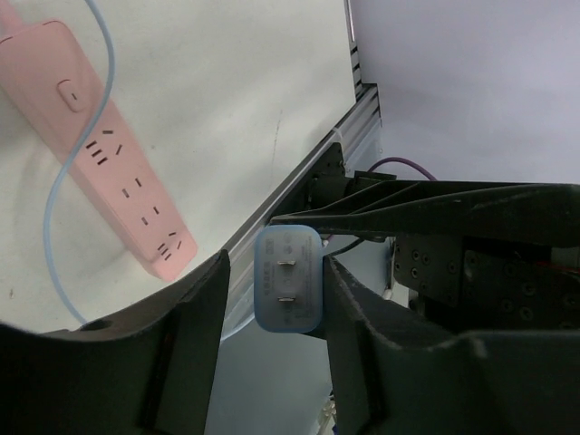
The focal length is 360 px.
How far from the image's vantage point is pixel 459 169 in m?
0.708

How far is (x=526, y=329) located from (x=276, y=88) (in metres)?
0.368

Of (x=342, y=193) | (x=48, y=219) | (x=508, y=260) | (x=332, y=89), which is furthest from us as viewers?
(x=332, y=89)

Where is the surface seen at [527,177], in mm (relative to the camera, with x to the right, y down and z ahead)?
(437, -78, 641)

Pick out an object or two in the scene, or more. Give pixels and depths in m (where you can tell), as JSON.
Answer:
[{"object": "pale blue cable", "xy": [48, 218]}, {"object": "white bench", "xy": [246, 101], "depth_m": 0.386}]

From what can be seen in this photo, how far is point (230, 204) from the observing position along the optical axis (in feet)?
1.294

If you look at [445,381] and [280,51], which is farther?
[280,51]

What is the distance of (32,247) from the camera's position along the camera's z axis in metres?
0.235

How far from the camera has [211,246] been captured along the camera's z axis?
0.381 m

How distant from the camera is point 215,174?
367mm

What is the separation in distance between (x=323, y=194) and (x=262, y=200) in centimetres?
9.6

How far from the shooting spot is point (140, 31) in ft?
0.890

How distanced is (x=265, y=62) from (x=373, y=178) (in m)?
0.190

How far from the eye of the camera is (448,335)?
70 mm

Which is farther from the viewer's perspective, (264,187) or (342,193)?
(342,193)

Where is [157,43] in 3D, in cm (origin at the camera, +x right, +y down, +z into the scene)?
(-10.6, -14.3, 28.5)

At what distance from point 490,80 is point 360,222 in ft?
1.846

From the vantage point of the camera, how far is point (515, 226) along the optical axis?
126 millimetres
